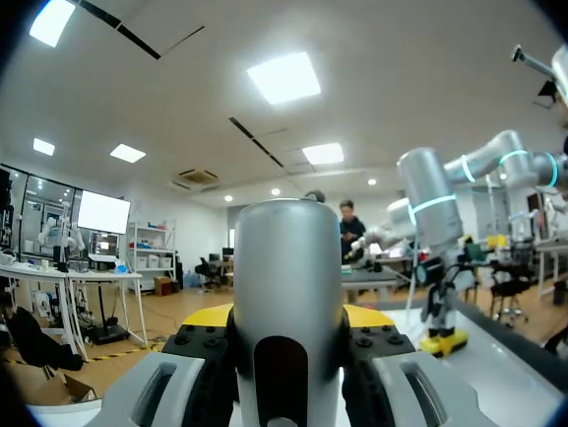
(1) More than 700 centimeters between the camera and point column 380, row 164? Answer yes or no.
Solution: No
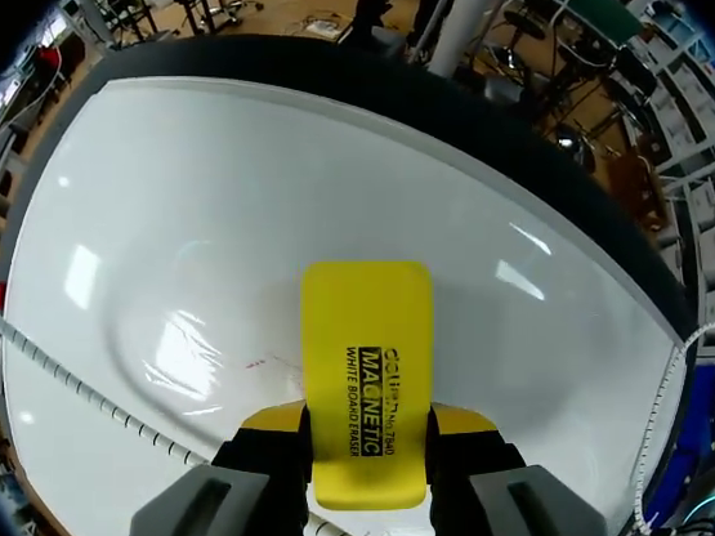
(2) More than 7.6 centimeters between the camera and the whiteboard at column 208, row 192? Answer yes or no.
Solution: Yes
